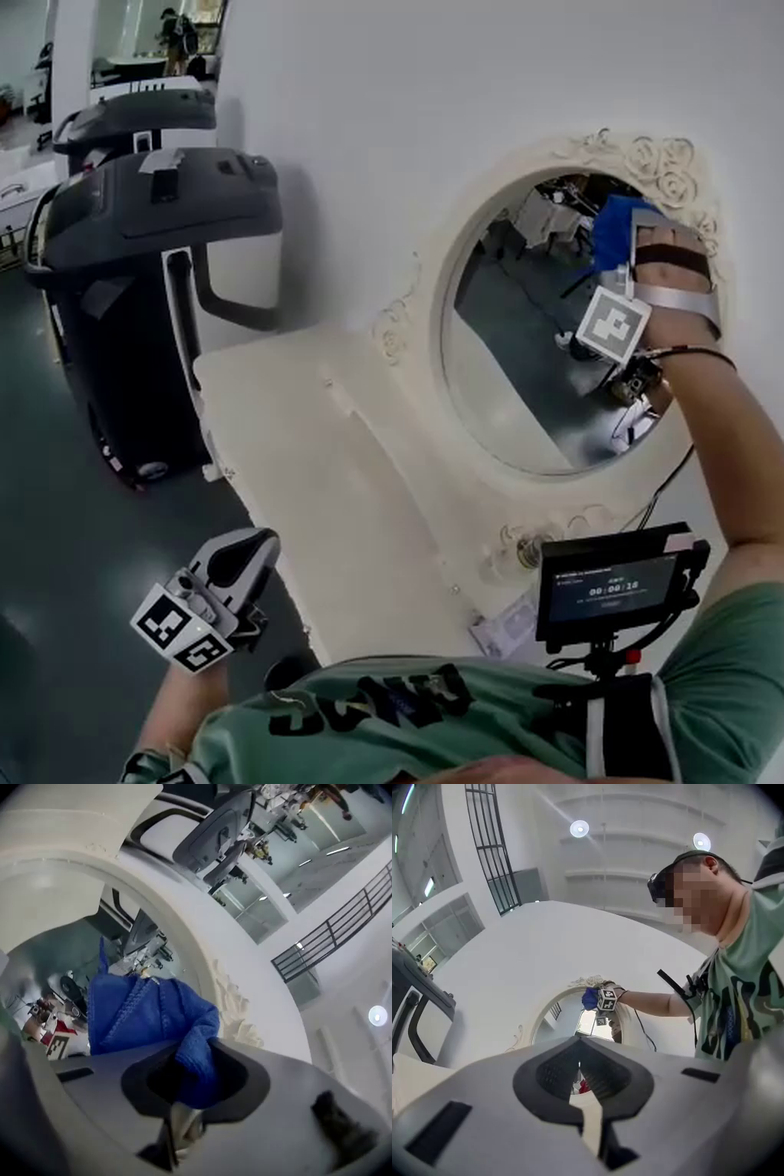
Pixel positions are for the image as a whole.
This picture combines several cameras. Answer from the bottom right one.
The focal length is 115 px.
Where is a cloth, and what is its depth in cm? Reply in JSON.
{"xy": [589, 999], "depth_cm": 63.5}
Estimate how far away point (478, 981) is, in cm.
87.8
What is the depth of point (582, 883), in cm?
368.9
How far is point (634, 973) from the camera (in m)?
0.79
